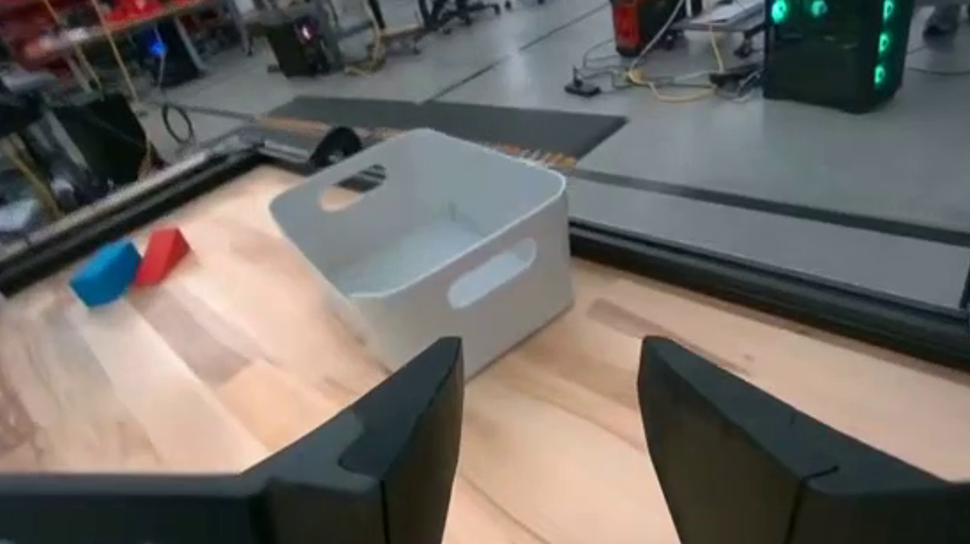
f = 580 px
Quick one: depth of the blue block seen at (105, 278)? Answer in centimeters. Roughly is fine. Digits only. 51
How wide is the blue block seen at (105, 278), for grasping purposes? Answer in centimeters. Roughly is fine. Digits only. 4
